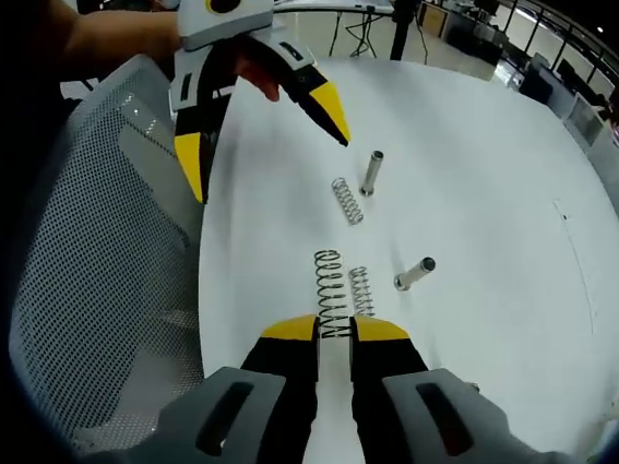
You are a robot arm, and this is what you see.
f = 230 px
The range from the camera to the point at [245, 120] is 31 centimeters.
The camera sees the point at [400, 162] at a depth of 27 centimeters.
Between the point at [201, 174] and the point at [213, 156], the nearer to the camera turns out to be the point at [201, 174].
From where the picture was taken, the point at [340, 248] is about 22 centimeters away.
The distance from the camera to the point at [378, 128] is 30 centimeters.
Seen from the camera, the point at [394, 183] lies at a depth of 26 centimeters.
